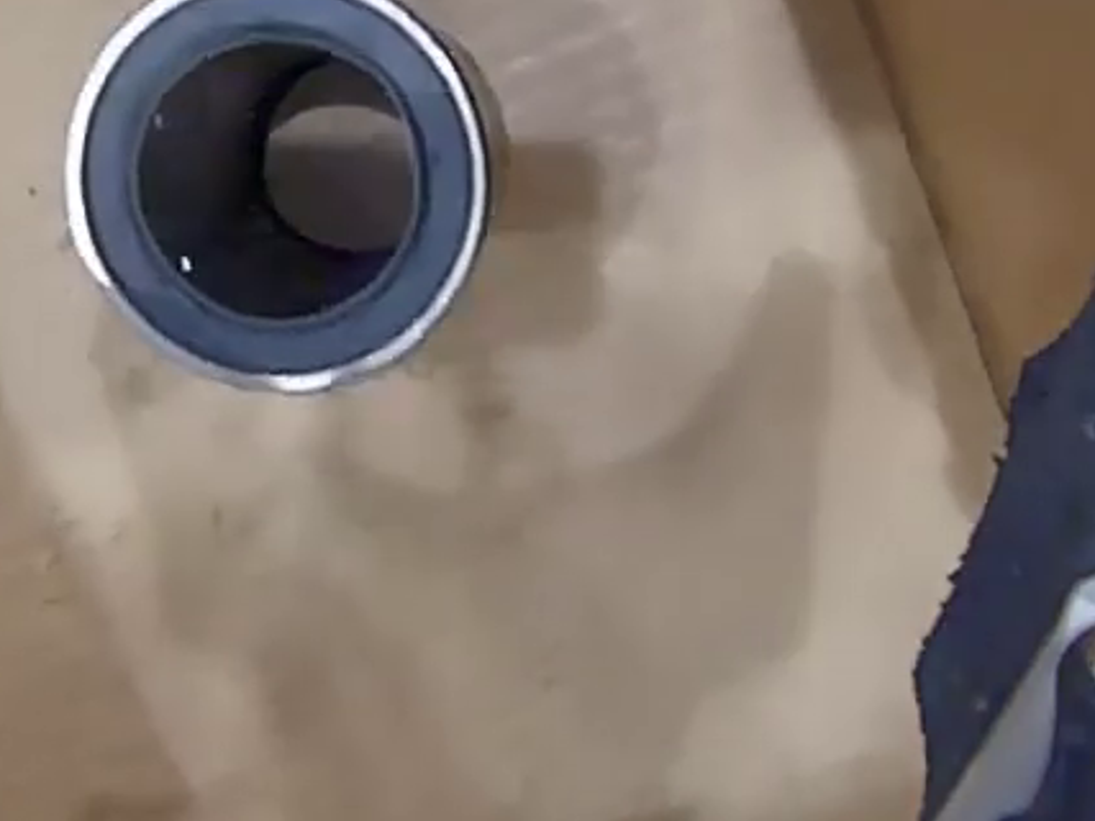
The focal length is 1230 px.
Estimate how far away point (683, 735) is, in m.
0.225
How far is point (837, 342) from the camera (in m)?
0.212
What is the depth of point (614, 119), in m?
0.209
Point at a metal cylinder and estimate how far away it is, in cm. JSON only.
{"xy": [347, 221], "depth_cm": 21.6}
